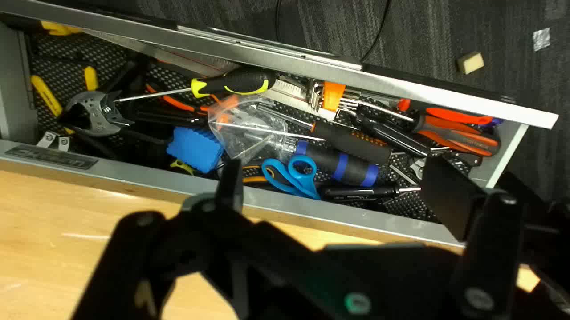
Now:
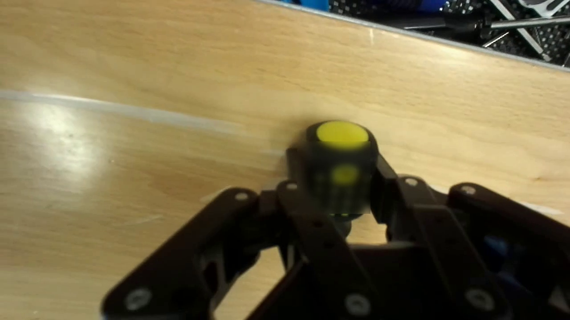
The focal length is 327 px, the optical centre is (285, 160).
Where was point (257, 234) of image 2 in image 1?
moved
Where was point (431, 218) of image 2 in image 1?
on the gripper
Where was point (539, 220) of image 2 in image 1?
on the gripper
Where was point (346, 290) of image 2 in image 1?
on the gripper
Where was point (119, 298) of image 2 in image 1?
on the gripper
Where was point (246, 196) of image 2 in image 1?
on the gripper
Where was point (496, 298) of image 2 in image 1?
on the gripper
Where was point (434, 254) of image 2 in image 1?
on the gripper
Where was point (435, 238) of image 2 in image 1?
on the gripper
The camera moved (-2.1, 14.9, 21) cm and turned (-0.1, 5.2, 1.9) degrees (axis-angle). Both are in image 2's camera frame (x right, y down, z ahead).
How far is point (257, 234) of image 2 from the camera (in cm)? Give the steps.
Match in image 1: it moved, so can't triangulate
Estimated depth ≈ 11.4 cm
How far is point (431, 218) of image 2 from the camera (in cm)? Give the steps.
Match in image 1: it moves with the camera, so can't triangulate
Estimated depth ≈ 9.5 cm
